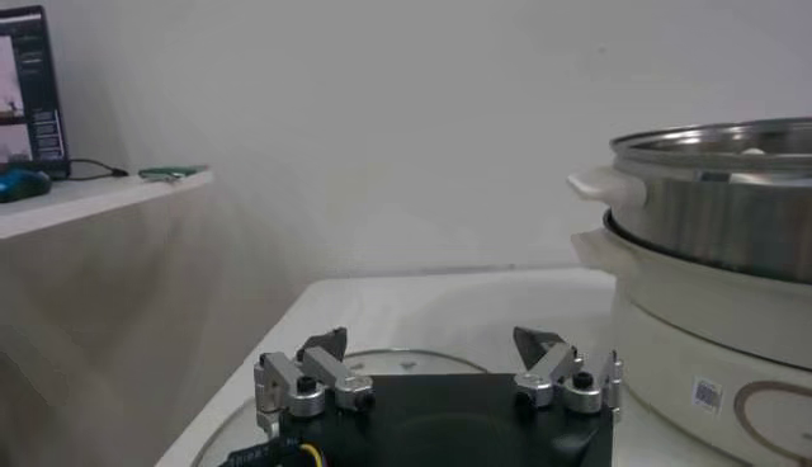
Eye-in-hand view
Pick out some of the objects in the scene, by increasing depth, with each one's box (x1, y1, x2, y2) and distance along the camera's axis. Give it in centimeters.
white electric steamer pot: [568, 119, 812, 466], 27.4 cm
blue computer mouse: [0, 169, 52, 203], 43.5 cm
green flat object: [138, 165, 208, 181], 51.7 cm
laptop: [0, 6, 70, 178], 63.2 cm

